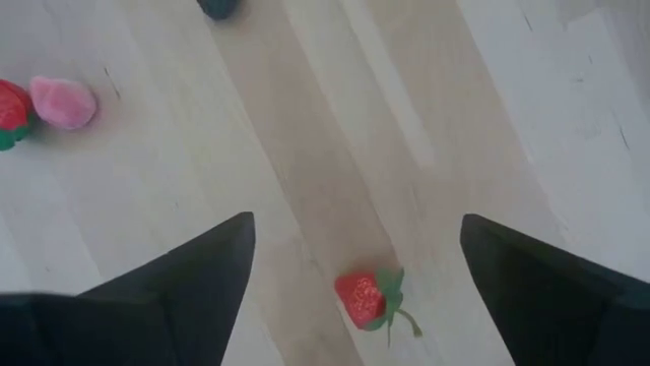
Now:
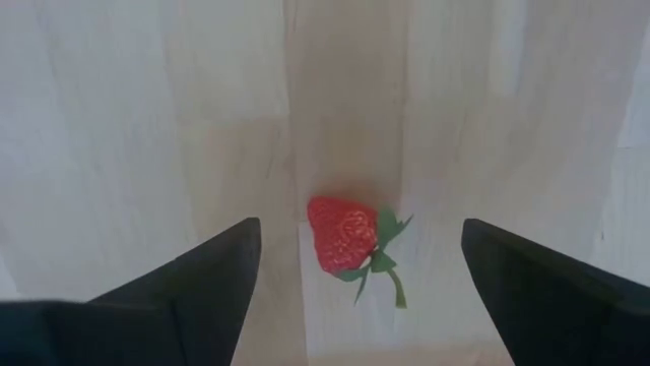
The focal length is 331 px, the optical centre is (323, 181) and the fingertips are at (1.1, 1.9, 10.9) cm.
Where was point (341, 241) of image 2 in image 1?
[358, 302]
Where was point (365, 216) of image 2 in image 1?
[368, 279]
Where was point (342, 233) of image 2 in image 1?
[357, 297]
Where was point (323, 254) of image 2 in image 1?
[352, 316]
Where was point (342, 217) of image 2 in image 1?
[355, 285]
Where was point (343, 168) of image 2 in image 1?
[348, 251]
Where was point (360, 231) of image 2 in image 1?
[367, 291]
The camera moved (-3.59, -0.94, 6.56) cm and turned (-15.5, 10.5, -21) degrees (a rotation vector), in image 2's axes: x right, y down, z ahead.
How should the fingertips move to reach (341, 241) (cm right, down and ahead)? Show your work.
In image 1: (358, 302)
Lens distortion: small
Without the rotation = (358, 302) rotated by (15.5, -10.5, 21) degrees = (270, 203)
Shift in x = 270 - 341 = -71 px
Pixels from centre = 270 - 323 = -53 px
Depth = (focal length × move right - pixels from centre × move ahead) / shift = (331 × (-3.59) - (-53) × 6.56) / (-71) = (-1188.29 - (-347.68)) / (-71) = -840.61 / (-71) = 11.8 cm
Right of the camera = (x - centre x) × depth / focal length = (341 - 323) × 11.8 / 331 = 0.6 cm
Down from the camera = (y - centre y) × depth / focal length = (241 - 181) × 11.8 / 331 = 2.1 cm
From the fingertips = (right, down, depth) - fingertips = (0.6, 2.1, 11.8) - (1.1, 1.9, 10.9) = (-0.5, 0.2, 0.9) cm
Between the fingers? maybe
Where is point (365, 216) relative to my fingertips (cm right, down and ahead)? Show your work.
In image 1: (368, 279)
Lens distortion: small
Without the rotation = (368, 279) rotated by (15.5, -10.5, 21) degrees = (287, 187)
Shift in x = 287 - 365 = -78 px
Pixels from centre = 287 - 323 = -36 px
Depth = (focal length × move right - pixels from centre × move ahead) / shift = (331 × (-3.59) - (-36) × 6.56) / (-78) = (-1188.29 - (-236.16)) / (-78) = -952.13 / (-78) = 12.2 cm
Right of the camera = (x - centre x) × depth / focal length = (365 - 323) × 12.2 / 331 = 1.5 cm
Down from the camera = (y - centre y) × depth / focal length = (216 - 181) × 12.2 / 331 = 1.3 cm
From the fingertips = (right, down, depth) - fingertips = (1.5, 1.3, 12.2) - (1.1, 1.9, 10.9) = (0.4, -0.6, 1.3) cm
Between the fingers? maybe
